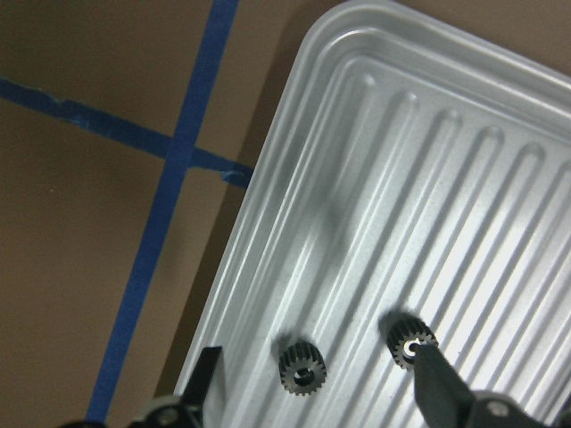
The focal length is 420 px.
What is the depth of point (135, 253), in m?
0.189
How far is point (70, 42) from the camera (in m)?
0.169
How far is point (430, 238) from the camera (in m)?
0.188
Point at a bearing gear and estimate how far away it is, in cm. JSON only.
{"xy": [302, 366], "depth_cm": 18.8}
